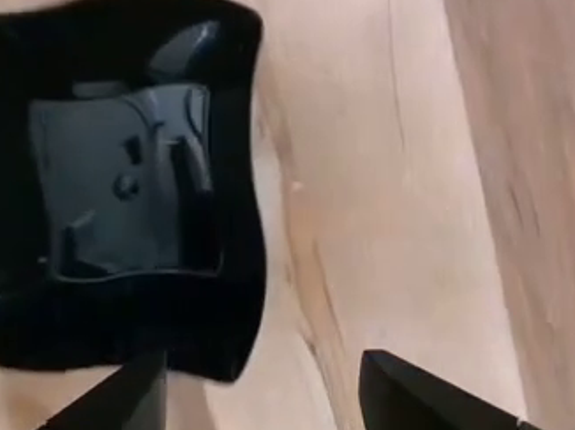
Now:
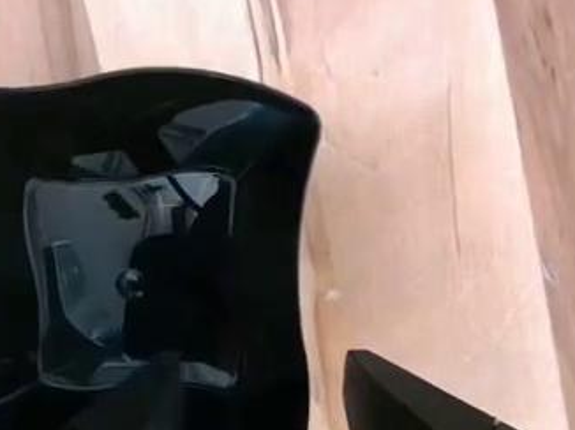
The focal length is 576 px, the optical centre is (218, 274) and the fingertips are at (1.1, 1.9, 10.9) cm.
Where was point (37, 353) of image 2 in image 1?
[49, 258]
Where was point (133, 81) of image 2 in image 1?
[114, 0]
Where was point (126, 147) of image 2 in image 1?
[112, 64]
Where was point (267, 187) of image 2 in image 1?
[226, 93]
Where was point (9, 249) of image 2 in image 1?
[18, 164]
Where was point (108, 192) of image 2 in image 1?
[98, 108]
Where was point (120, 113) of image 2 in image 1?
[106, 33]
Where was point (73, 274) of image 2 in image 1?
[75, 184]
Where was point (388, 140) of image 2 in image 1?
[339, 47]
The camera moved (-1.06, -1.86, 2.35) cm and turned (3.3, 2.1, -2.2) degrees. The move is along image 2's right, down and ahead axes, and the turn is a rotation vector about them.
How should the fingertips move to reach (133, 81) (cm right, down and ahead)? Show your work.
Same point in image 1: (114, 0)
Lens distortion: small
With the camera's turn undone = (114, 0) rotated by (-3.3, -2.1, 2.2) degrees = (105, 34)
Parallax in y = 34 - 81 = -47 px
Pixels from centre = 34 - 274 = -240 px
Depth = (focal length * move down - pixels from centre * move ahead) / parallax = (576 * (-1.86) - (-240) * 2.35) / (-47) = (-1071.36 - (-564)) / (-47) = -507.36 / (-47) = 10.8 cm
Right of the camera = (x - centre x) * depth / focal length = (133 - 218) * 10.8 / 576 = -1.6 cm
Down from the camera = (y - centre y) * depth / focal length = (81 - 274) * 10.8 / 576 = -3.6 cm
Offset = (right, down, depth) - fingertips = (-1.6, -3.6, 10.8) - (1.1, 1.9, 10.9) = (-2.7, -5.5, -0.1) cm
Between the fingers? no
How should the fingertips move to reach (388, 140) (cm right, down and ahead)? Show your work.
Same point in image 1: (339, 47)
Lens distortion: small
With the camera's turn undone = (339, 47) rotated by (-3.3, -2.1, 2.2) degrees = (323, 90)
Parallax in x = 323 - 388 = -65 px
Pixels from centre = 323 - 218 = 105 px
Depth = (focal length * move right - pixels from centre * move ahead) / parallax = (576 * (-1.06) - 105 * 2.35) / (-65) = (-610.56 - 246.75) / (-65) = -857.31 / (-65) = 13.2 cm
Right of the camera = (x - centre x) * depth / focal length = (388 - 218) * 13.2 / 576 = 3.9 cm
Down from the camera = (y - centre y) * depth / focal length = (140 - 274) * 13.2 / 576 = -3.1 cm
Offset = (right, down, depth) - fingertips = (3.9, -3.1, 13.2) - (1.1, 1.9, 10.9) = (2.8, -5.0, 2.3) cm
Between the fingers? no
